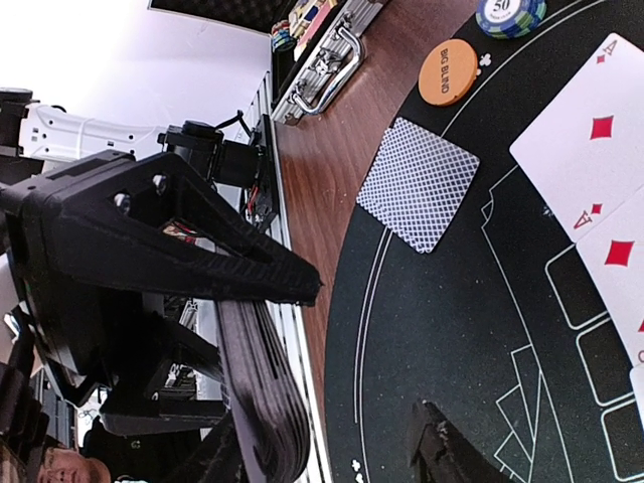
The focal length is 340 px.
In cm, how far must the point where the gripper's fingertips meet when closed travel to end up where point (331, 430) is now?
18.9

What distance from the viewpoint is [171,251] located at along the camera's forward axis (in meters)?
0.083

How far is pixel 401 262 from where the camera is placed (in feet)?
0.705

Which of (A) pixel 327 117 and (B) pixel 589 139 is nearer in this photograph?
(B) pixel 589 139

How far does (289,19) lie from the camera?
1.390 feet

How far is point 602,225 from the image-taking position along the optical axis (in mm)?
109

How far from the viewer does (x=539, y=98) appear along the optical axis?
0.455ft

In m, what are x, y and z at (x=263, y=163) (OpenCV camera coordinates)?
(-0.087, -0.103, 0.453)

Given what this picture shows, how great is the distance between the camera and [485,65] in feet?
0.556

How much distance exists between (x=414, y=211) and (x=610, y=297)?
12.8cm

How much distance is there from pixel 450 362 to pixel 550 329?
0.061 m

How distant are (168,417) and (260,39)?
579 millimetres

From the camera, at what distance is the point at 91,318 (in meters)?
0.101

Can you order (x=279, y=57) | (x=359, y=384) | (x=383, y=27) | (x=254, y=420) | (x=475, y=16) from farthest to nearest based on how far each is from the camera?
(x=279, y=57) → (x=383, y=27) → (x=359, y=384) → (x=475, y=16) → (x=254, y=420)

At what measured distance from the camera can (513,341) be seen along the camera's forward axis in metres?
0.139

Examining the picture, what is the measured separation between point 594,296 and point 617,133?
69 millimetres

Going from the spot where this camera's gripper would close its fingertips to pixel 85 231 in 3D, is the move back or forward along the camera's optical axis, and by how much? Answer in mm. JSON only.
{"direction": "back", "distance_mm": 20}

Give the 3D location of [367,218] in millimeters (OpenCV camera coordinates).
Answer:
(30, -15, 253)

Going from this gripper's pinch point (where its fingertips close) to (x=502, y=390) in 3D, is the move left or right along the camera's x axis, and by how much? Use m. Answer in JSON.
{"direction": "right", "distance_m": 0.082}

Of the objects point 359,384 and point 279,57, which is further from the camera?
point 279,57

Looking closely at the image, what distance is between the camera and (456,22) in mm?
193

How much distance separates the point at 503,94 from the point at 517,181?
0.052 meters

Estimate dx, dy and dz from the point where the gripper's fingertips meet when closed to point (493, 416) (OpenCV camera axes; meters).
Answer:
(0.080, 0.032, 0.046)

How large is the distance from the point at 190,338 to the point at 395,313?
0.412 ft

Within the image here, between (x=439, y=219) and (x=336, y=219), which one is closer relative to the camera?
(x=439, y=219)

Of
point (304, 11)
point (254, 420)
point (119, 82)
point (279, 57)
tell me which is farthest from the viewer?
point (119, 82)

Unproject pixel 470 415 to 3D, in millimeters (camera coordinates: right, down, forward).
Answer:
(74, 91, 150)
